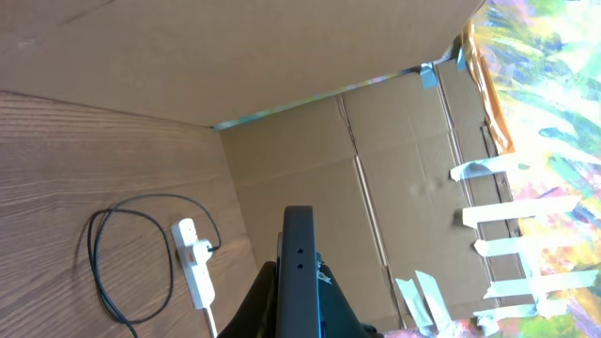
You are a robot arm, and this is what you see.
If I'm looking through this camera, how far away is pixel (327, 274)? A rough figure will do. Approximately 82 millimetres.
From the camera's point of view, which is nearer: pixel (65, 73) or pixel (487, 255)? Pixel (65, 73).
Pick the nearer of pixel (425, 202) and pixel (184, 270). Pixel (184, 270).
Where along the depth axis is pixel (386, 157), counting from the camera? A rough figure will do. Approximately 983 millimetres.
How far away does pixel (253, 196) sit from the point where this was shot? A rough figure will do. Approximately 1070 millimetres.
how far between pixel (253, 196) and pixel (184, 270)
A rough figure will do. Approximately 416 millimetres.
